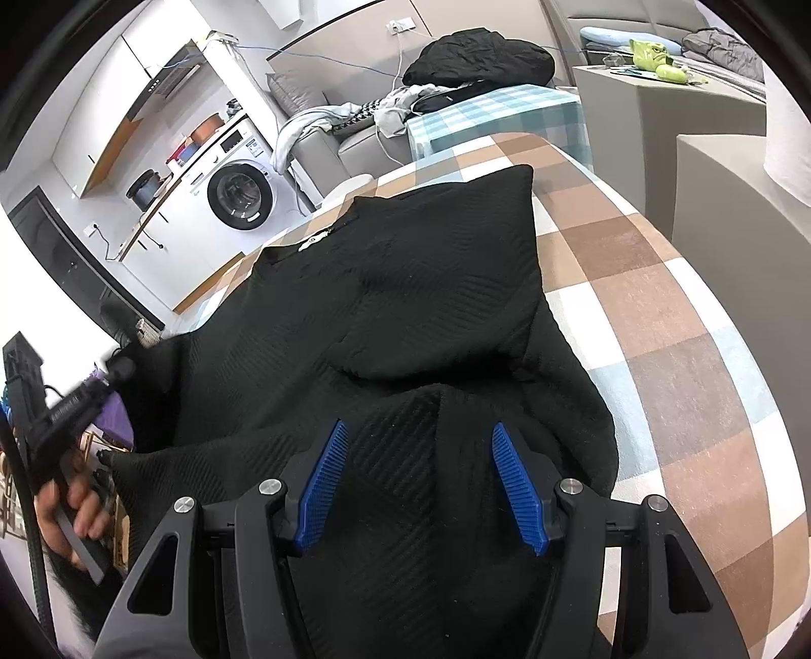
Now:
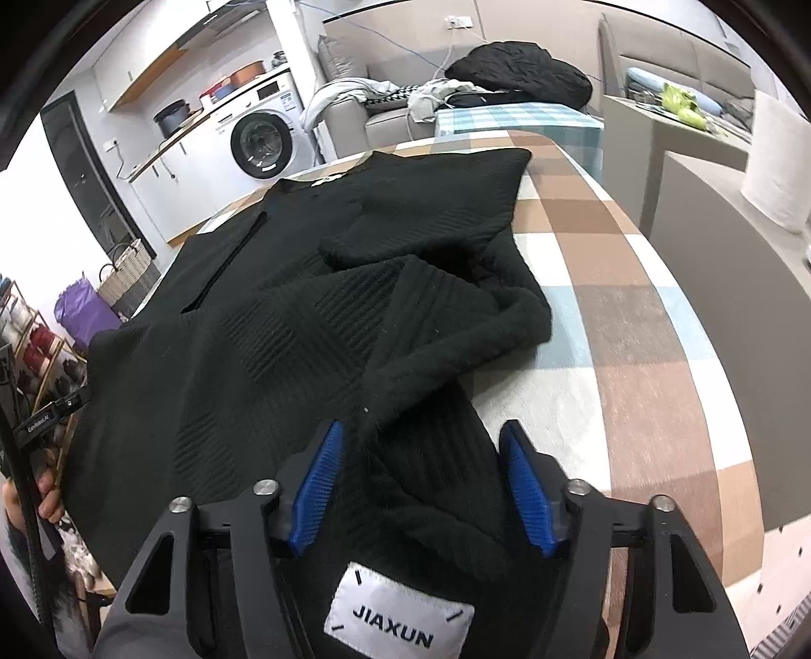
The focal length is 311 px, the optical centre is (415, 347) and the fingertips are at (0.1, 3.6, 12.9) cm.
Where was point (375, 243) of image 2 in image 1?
[392, 346]
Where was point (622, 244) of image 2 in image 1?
[665, 278]
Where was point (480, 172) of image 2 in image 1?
[485, 211]
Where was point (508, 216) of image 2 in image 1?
[536, 278]
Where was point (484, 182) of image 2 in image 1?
[495, 228]
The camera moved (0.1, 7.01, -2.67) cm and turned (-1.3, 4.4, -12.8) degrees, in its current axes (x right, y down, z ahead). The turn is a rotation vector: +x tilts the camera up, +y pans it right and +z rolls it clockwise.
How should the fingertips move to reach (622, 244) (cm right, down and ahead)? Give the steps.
Same point in image 1: (665, 278)
Lens distortion: too large to triangulate
Depth by eye ≈ 20.0 cm
Right of the camera ≈ 16.8 cm
Down from the camera ≈ -8.3 cm
Offset = (right, down, depth) − fingertips = (16.8, -8.3, 20.0) − (0.1, 3.6, 12.9) = (16.7, -11.9, 7.1) cm
Would closing now pinch that exact spot? no
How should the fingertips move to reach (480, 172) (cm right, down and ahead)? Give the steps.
Same point in image 1: (485, 211)
Lens distortion: too large to triangulate
Depth by eye ≈ 26.9 cm
Right of the camera ≈ 6.4 cm
Down from the camera ≈ -17.5 cm
Offset = (right, down, depth) − fingertips = (6.4, -17.5, 26.9) − (0.1, 3.6, 12.9) = (6.3, -21.1, 14.0) cm
Would closing now pinch that exact spot? no
